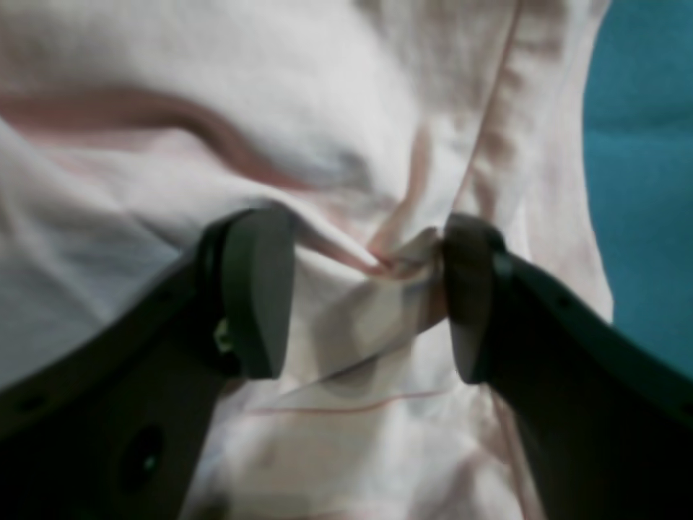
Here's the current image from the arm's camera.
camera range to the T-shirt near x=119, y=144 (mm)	99
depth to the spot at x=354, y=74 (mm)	115
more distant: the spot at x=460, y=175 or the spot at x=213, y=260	spot at x=460, y=175
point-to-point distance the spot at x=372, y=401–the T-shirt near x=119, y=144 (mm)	95
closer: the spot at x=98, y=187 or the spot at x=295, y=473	spot at x=98, y=187
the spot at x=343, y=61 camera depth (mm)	114
